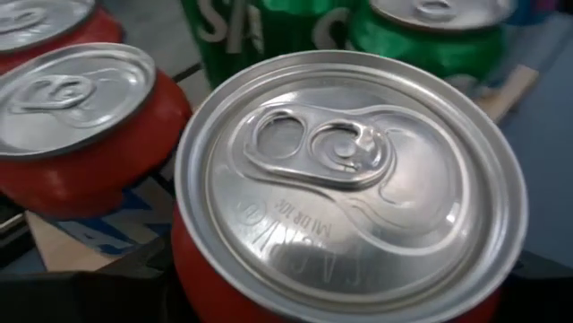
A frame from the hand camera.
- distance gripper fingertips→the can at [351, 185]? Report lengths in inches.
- My estimate: 1.9 in.
